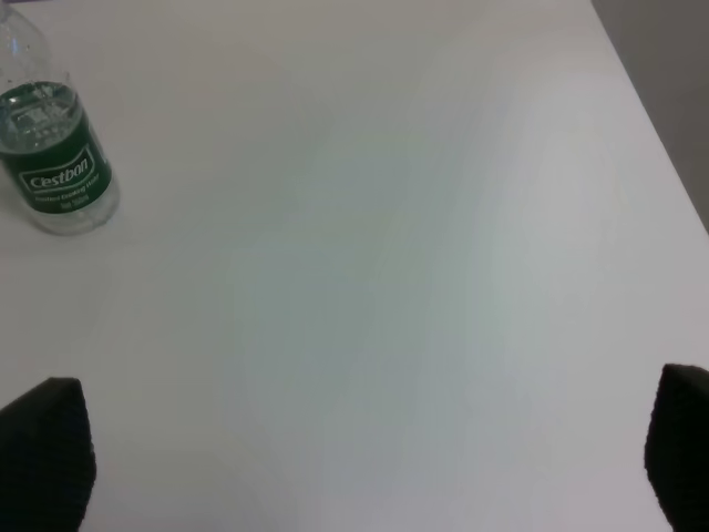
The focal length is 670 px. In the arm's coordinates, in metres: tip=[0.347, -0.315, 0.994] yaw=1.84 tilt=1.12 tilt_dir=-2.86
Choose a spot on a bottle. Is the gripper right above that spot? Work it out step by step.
Bottle: at (52, 157)
Spot straight below the gripper: below the image
Error right in the image: about -0.126 m
Error up in the image: about 0.168 m
Image right, in the arm's axes = (cos(yaw), sin(yaw)) = (cos(1.84), sin(1.84)) = (-0.266, 0.964)
Image up, in the arm's axes = (-sin(yaw), cos(yaw)) = (-0.964, -0.266)
Move = error right * image right + error up * image up = -0.126 * (-0.266, 0.964) + 0.168 * (-0.964, -0.266) = (-0.128, -0.166) m
New position = tip + move = (0.347, -0.315) + (-0.128, -0.166) = (0.219, -0.481) m
Length of the move = sqrt((-0.128)^2 + (-0.166)^2) = 0.210 m
Lined up (within 0.02 m)? 0.210 >= 0.02, so no
